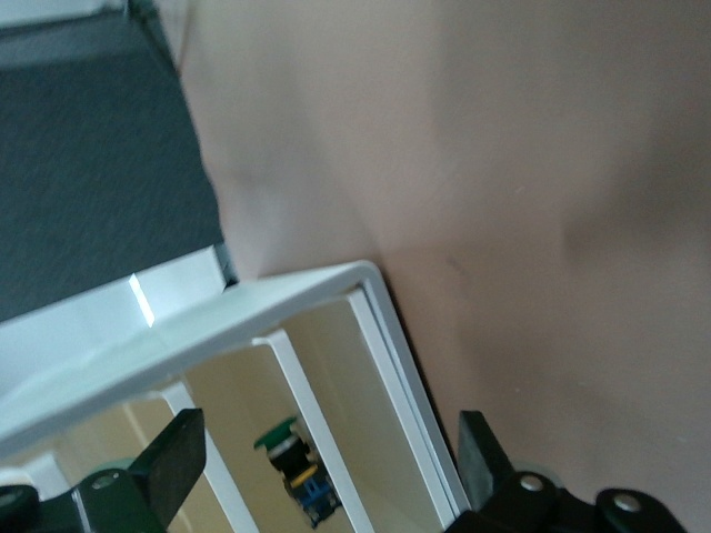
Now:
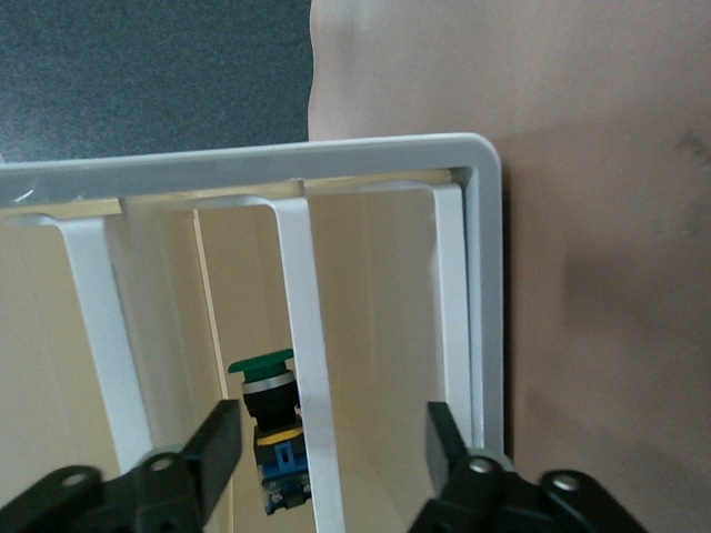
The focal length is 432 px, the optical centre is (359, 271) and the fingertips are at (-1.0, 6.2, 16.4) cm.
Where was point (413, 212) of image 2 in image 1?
[341, 314]
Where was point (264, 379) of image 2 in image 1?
[279, 443]
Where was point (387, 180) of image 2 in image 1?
[322, 302]
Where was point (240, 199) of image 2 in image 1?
[248, 342]
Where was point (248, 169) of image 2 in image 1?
[251, 325]
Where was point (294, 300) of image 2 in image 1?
[295, 387]
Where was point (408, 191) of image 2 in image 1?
[334, 302]
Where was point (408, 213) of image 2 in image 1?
[338, 315]
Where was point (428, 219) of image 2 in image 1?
[350, 315]
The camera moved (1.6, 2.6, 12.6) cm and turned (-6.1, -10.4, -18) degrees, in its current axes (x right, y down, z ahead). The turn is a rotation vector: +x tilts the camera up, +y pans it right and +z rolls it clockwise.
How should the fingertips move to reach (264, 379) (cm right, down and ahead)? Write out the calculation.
Same point in image 1: (279, 443)
Lens distortion: small
Corrected for the turn = (279, 443) rotated by (6.1, 10.4, 18) degrees = (319, 370)
Shift in x = 319 - 264 = 55 px
Pixels from centre = 319 - 359 = -40 px
Depth = (focal length × move right - pixels from centre × move ahead) / shift = (432 × 1.6 - (-40) × 12.6) / 55 = (691.2 - (-504)) / 55 = 1195.2 / 55 = 21.7 cm
Right of the camera = (x - centre x) × depth / focal length = (264 - 359) × 21.7 / 432 = -4.8 cm
Down from the camera = (y - centre y) × depth / focal length = (379 - 271) × 21.7 / 432 = 5.4 cm
From the fingertips = (right, down, depth) - fingertips = (-4.8, 5.4, 21.7) - (-1.0, 6.2, 16.4) = (-3.8, -0.8, 5.3) cm
Between the fingers? no
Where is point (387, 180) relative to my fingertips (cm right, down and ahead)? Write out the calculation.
Same point in image 1: (322, 302)
Lens distortion: small
Corrected for the turn = (322, 302) rotated by (6.1, 10.4, 18) degrees = (399, 256)
Shift in y = 256 - 180 = 76 px
Pixels from centre = 256 - 271 = -15 px
Depth = (focal length × move down - pixels from centre × move ahead) / shift = (432 × 2.6 - (-15) × 12.6) / 76 = (1123.2 - (-189)) / 76 = 1312.2 / 76 = 17.3 cm
Right of the camera = (x - centre x) × depth / focal length = (387 - 359) × 17.3 / 432 = 1.1 cm
Down from the camera = (y - centre y) × depth / focal length = (180 - 271) × 17.3 / 432 = -3.6 cm
From the fingertips = (right, down, depth) - fingertips = (1.1, -3.6, 17.3) - (-1.0, 6.2, 16.4) = (2.1, -9.8, 0.9) cm
Between the fingers? no
